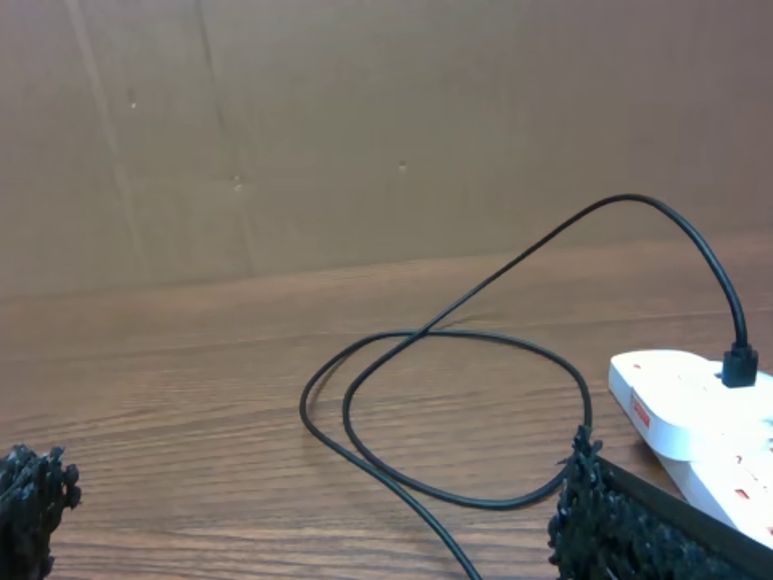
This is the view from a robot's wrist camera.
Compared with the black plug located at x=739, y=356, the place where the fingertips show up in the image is lower.
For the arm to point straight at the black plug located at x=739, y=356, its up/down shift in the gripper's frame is 2.8 in down.
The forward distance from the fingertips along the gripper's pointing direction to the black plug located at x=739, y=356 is 6.2 in.
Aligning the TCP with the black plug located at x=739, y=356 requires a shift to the right.
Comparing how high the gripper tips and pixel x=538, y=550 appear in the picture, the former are higher.
